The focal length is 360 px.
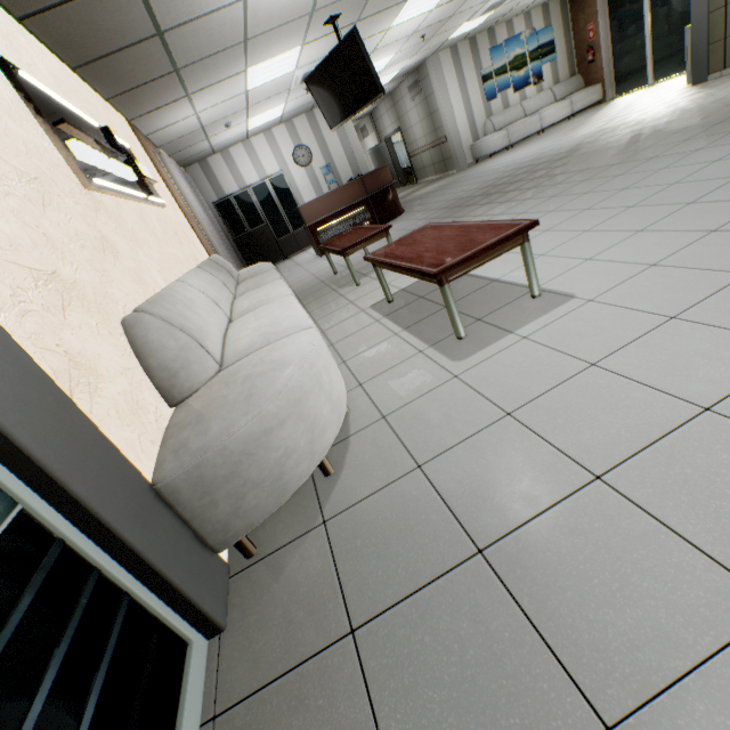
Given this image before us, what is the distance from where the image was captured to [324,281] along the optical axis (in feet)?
20.3

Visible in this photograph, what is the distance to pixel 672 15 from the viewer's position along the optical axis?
9562 millimetres

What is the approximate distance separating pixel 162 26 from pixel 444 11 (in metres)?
6.52

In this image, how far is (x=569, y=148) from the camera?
7.32 meters

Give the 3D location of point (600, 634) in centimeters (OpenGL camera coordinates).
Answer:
(61, -70, -95)

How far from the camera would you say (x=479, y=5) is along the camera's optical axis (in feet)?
27.0

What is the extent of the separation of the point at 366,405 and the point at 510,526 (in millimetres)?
1207

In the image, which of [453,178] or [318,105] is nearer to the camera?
[318,105]

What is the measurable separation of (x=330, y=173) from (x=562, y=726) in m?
12.4

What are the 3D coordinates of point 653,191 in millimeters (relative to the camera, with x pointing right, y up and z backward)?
(2739, 1654, -3471)

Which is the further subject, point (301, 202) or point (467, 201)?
point (301, 202)

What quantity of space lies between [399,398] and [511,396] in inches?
26.1

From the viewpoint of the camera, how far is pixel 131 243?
2.79m

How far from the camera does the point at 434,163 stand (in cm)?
1358

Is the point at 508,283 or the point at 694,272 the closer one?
the point at 694,272

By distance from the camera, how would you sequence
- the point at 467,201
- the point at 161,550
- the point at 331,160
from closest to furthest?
the point at 161,550 < the point at 467,201 < the point at 331,160

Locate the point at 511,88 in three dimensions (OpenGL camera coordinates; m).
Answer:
(4.77, 8.99, -11.87)

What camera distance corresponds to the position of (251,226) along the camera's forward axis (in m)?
10.5

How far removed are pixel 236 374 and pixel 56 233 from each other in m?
1.12

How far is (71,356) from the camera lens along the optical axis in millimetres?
1411

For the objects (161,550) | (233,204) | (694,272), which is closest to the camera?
(161,550)

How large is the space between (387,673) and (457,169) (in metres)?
13.9

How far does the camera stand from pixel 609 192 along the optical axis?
397 centimetres
